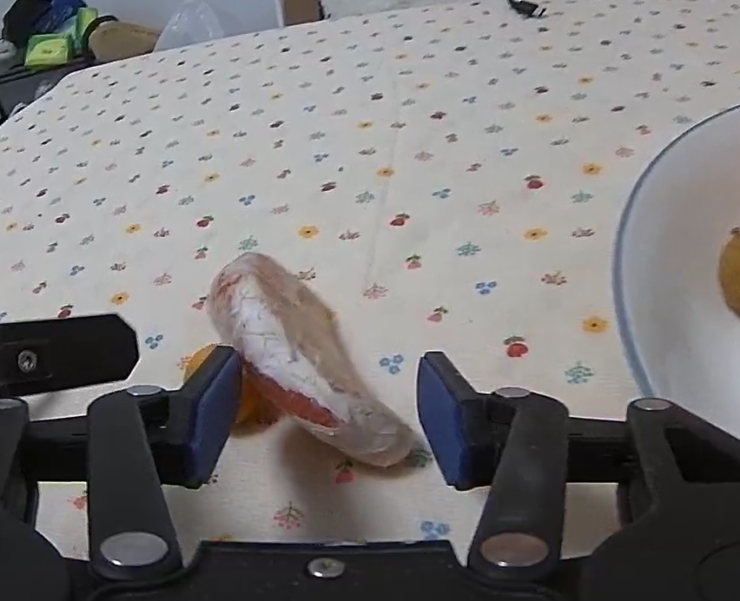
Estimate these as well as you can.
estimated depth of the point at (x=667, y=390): 13 cm
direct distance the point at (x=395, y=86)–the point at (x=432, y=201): 12 cm
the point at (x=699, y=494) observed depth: 7 cm
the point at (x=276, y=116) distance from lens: 34 cm
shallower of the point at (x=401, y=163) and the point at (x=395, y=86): the point at (x=401, y=163)
